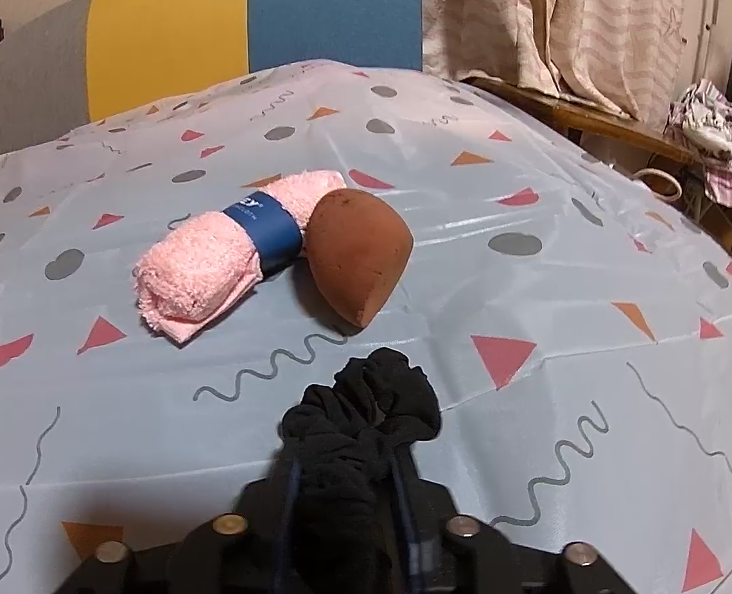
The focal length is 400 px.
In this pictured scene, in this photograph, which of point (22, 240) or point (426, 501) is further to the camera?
point (22, 240)

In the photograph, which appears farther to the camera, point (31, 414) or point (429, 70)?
point (429, 70)

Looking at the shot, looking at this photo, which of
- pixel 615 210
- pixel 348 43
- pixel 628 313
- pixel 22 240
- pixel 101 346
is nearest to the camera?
pixel 101 346

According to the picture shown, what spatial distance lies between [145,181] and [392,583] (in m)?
0.36

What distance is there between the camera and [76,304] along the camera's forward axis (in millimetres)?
176

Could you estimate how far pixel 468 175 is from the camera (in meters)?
0.30

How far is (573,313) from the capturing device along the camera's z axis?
188 millimetres

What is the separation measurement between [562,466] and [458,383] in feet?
0.17

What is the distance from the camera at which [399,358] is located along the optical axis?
0.14m

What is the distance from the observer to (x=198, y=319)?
0.517 ft

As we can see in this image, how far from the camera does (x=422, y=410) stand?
0.390 ft

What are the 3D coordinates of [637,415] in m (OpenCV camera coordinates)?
(0.122, 0.048, 0.140)

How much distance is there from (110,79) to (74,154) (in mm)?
402

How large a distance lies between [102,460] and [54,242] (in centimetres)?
20.6

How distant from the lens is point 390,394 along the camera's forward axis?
0.12m

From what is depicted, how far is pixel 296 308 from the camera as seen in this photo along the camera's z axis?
182 millimetres

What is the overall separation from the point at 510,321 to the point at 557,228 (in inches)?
4.51

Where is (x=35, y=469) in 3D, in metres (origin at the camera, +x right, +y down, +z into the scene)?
(-0.128, 0.063, 0.101)

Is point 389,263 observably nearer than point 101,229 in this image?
Yes

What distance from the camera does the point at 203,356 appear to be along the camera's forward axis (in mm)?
156

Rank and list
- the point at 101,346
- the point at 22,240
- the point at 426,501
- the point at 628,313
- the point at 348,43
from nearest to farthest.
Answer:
the point at 426,501
the point at 101,346
the point at 628,313
the point at 22,240
the point at 348,43

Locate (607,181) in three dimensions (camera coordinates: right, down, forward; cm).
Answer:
(26.8, -13.6, 36.7)

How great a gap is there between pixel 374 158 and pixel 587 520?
28.6cm
